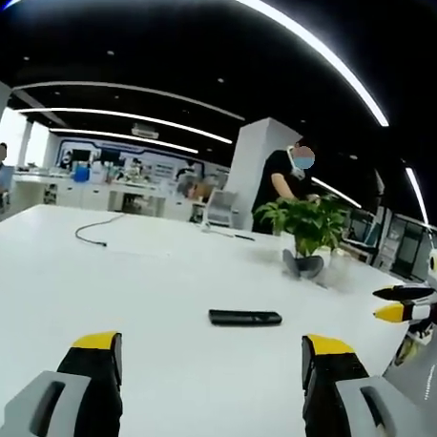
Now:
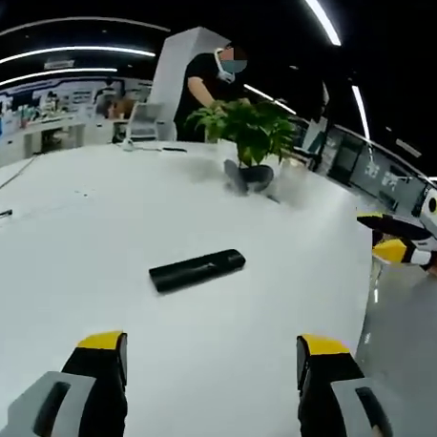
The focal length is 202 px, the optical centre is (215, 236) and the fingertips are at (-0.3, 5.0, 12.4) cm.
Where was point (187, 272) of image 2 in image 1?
[237, 318]
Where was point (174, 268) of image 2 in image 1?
[228, 313]
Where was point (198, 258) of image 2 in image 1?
[248, 312]
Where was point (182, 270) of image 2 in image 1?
[234, 316]
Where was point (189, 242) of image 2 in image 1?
[243, 303]
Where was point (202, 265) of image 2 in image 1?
[249, 316]
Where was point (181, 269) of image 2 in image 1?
[233, 315]
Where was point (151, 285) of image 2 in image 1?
[207, 320]
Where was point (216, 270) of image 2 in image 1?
[258, 322]
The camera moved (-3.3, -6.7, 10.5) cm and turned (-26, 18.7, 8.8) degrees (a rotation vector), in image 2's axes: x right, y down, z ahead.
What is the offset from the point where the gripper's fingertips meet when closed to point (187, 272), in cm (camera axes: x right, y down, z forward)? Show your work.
Same point in image 1: (237, 318)
Lens distortion: too large to triangulate
Depth ≈ 27.9 cm
Right of the camera = (x - centre x) · depth / focal length = (187 - 215) · 27.9 / 202 = -3.9 cm
Down from the camera = (y - centre y) · depth / focal length = (272 - 236) · 27.9 / 202 = 5.0 cm
From the fingertips = (right, down, depth) - fingertips = (-3.9, 5.0, 27.9) - (-0.3, 5.0, 12.4) = (-3.6, 0.0, 15.5) cm
Is that point where the fingertips would close? no
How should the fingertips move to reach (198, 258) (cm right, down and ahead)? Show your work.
Same point in image 1: (248, 312)
Lens distortion: too large to triangulate
Depth ≈ 30.9 cm
Right of the camera = (x - centre x) · depth / focal length = (198 - 215) · 30.9 / 202 = -2.6 cm
Down from the camera = (y - centre y) · depth / focal length = (258 - 236) · 30.9 / 202 = 3.4 cm
From the fingertips = (right, down, depth) - fingertips = (-2.6, 3.4, 30.9) - (-0.3, 5.0, 12.4) = (-2.3, -1.6, 18.5) cm
Is that point where the fingertips would close? no
